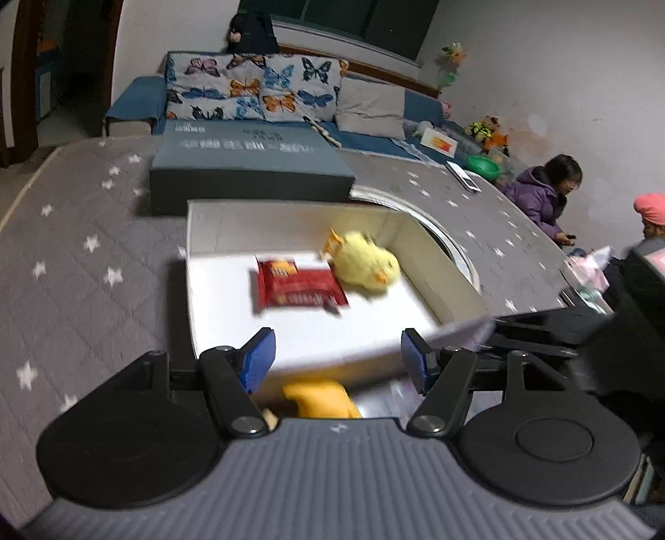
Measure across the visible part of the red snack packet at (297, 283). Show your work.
True size ≈ 8.0 cm
Opposite edges: (258, 284), (338, 282)
Apparent size = √((338 − 258)² + (284 − 282)²) = 80 px
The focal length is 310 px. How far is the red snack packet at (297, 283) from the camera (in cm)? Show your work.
Depth = focal length × true size ÷ apparent size = 310 × 8.0 ÷ 80 = 31.0 cm
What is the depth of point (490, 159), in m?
2.012
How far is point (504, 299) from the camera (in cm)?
43.6
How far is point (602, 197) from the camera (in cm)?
153.2
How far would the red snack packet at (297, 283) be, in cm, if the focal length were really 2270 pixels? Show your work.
Depth = focal length × true size ÷ apparent size = 2270 × 8.0 ÷ 80 = 227.0 cm
